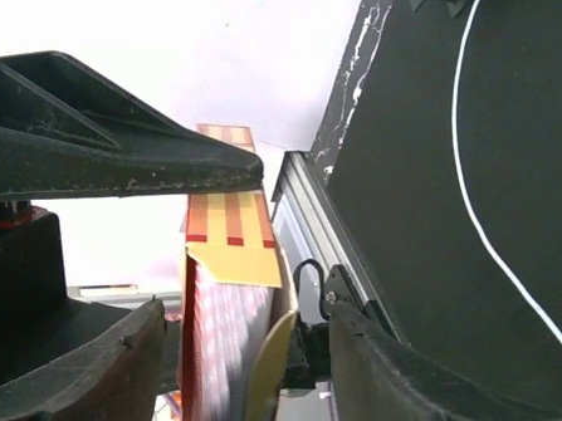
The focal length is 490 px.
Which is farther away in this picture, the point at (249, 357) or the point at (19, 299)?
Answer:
I think the point at (19, 299).
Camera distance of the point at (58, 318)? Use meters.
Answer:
Maybe 0.182 meters.
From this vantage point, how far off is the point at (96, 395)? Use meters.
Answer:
Its depth is about 0.081 meters.
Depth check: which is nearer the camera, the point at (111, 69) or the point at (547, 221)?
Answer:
The point at (547, 221).
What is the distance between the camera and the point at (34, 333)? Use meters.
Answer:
It's 0.172 meters away.
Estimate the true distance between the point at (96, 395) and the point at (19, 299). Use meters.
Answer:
That's roughly 0.108 meters.
